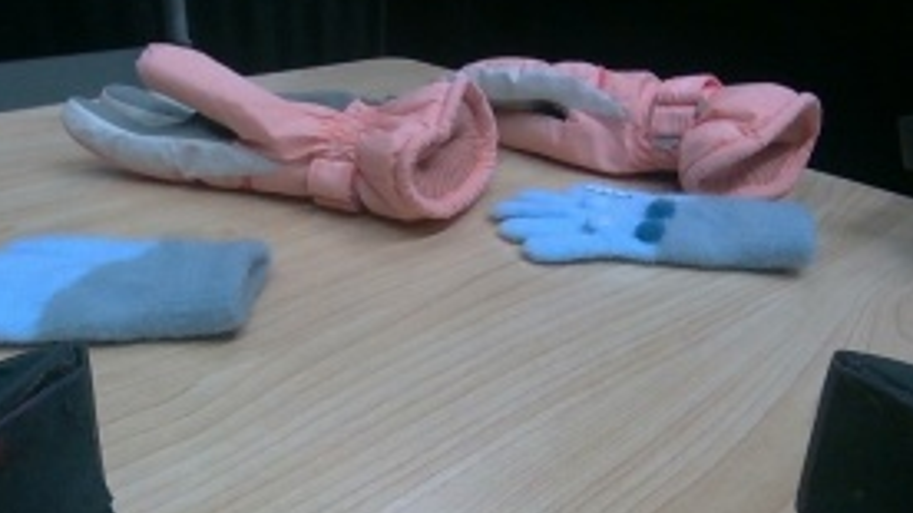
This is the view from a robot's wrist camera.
Sanity check: how long is the light blue fleece glove at x=590, y=223 really? No need to be exact. Answer: 128 mm
